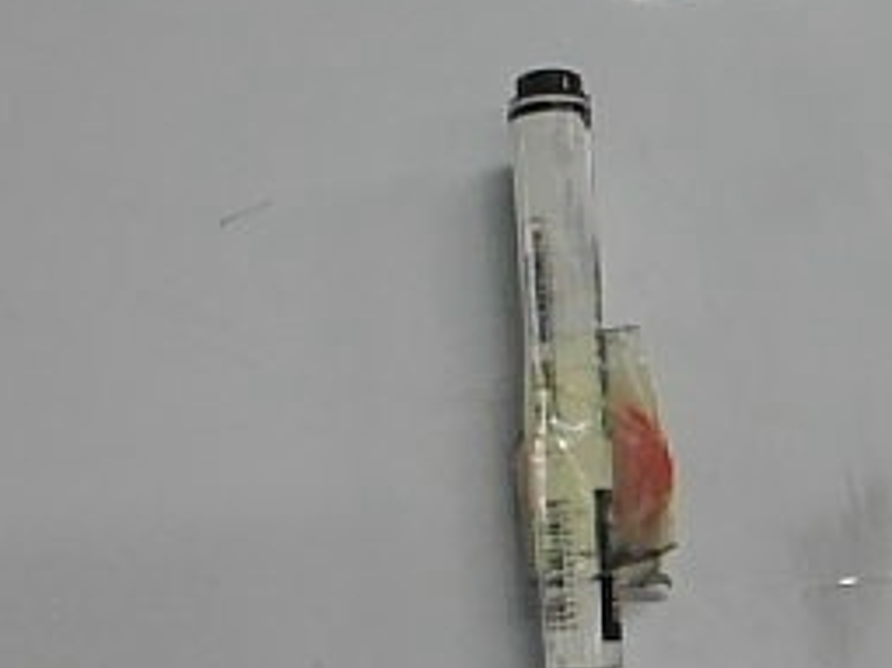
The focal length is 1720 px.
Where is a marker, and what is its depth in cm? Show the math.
Location: (550, 120)
Opposite edges: (521, 444), (609, 440)
Span in the image = sqrt((609 - 521)**2 + (444 - 440)**2) = 88 px
Actual span ~ 1.6 cm
Distance = focal length * actual span / span in the image = 1720 * 1.6 / 88 = 31.3 cm
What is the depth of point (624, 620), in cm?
33.3
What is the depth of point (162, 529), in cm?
33.6
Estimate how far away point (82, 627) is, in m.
0.333
